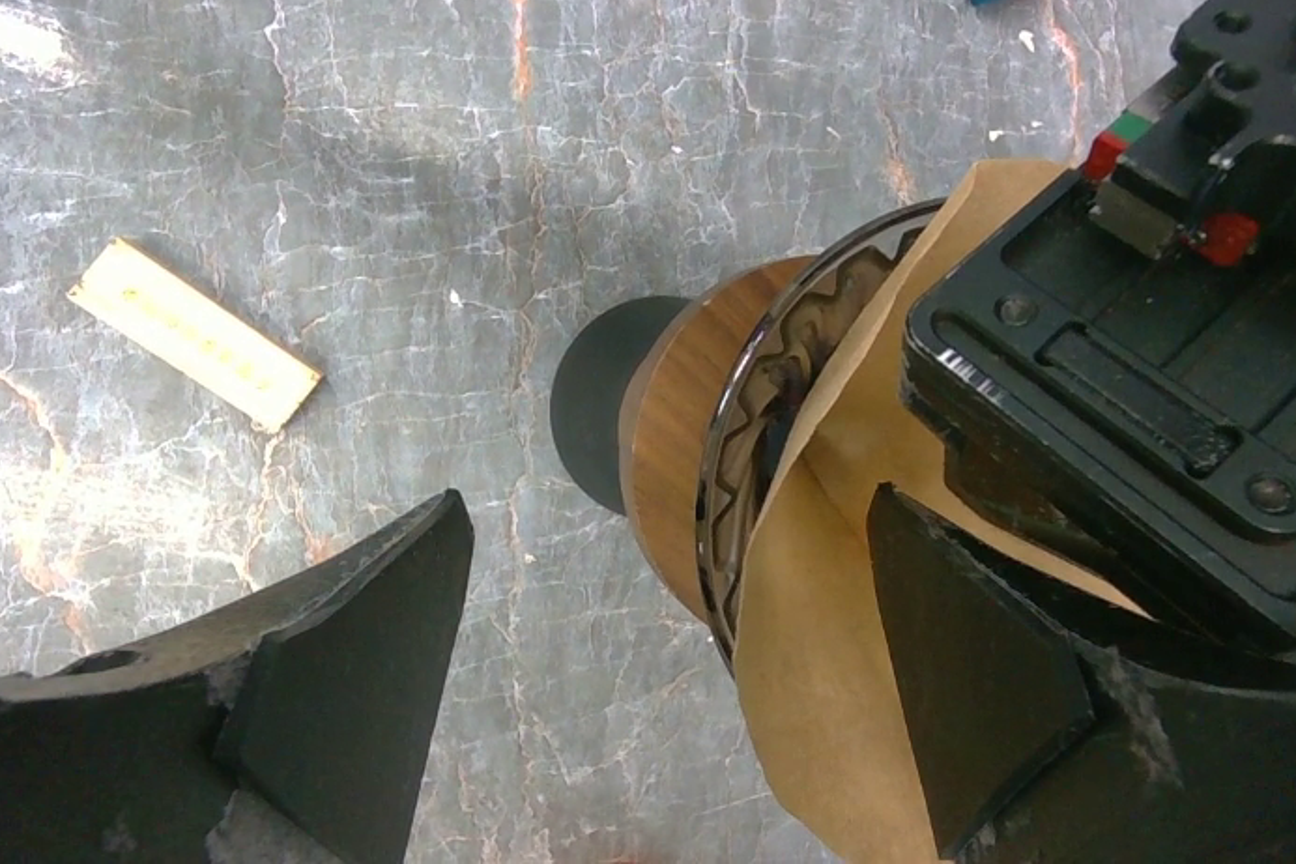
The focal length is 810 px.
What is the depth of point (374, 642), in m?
0.101
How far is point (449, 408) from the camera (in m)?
0.308
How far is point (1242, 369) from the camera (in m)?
0.084
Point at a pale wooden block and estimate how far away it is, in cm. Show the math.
Location: (128, 292)
Edge pixels: (174, 365), (216, 303)
Size in the image = √((216 - 174)² + (365 - 303)²) = 75 px
True size ≈ 2.5 cm
Distance = focal length × true size / size in the image = 810 × 2.5 / 75 = 27.0 cm
